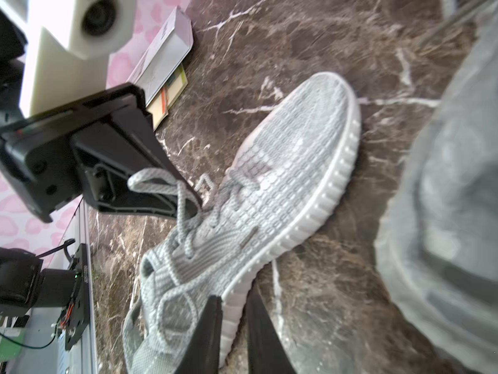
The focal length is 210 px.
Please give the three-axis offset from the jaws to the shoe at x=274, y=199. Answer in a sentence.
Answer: Measured from the fingertips in the gripper frame, the shoe at x=274, y=199 lies 2.9 cm to the right, 1.8 cm up and 6.1 cm forward.
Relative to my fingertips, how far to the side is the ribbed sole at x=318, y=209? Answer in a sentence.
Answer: Lining my fingers up with the ribbed sole at x=318, y=209 takes a sideways move of 5.7 cm to the right.
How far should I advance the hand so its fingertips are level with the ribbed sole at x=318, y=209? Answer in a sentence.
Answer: Projected onto the approach axis, the distance from the fingertips to the ribbed sole at x=318, y=209 comes to 5.4 cm.
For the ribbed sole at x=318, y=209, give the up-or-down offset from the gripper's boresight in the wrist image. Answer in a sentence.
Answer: In the tool frame, the up-or-down offset from the tool line to the ribbed sole at x=318, y=209 is 1.5 cm up.
